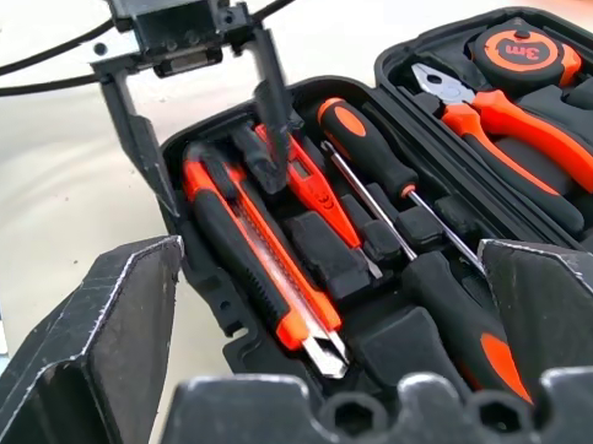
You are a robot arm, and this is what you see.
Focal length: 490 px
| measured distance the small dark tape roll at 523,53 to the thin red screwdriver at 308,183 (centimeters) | 17 |
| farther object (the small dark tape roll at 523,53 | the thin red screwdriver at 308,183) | small dark tape roll |
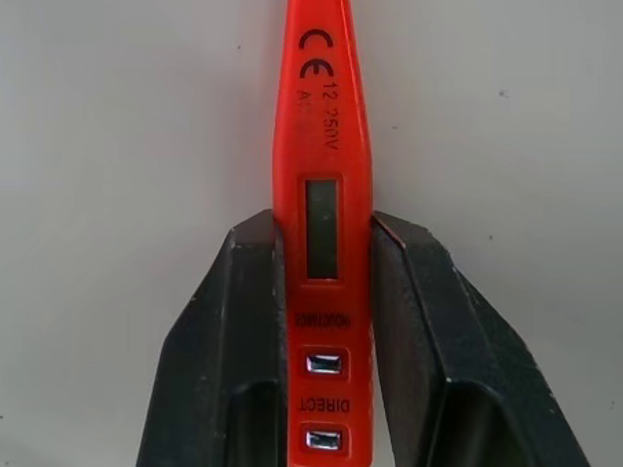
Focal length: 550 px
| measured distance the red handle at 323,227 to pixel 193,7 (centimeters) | 4 |
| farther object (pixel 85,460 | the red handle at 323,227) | pixel 85,460 |
